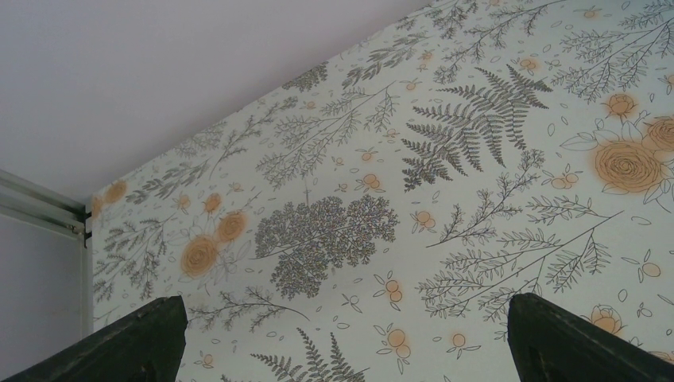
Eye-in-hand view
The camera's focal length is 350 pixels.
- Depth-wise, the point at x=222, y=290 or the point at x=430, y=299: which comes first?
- the point at x=430, y=299
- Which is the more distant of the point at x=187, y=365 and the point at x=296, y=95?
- the point at x=296, y=95
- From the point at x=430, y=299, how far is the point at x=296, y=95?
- approx. 256 mm
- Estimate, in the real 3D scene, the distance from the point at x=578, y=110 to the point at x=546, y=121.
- approx. 26 mm
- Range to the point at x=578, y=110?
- approx. 282 mm
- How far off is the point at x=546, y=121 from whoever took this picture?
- approx. 286 mm
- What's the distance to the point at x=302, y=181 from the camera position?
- approx. 331 mm
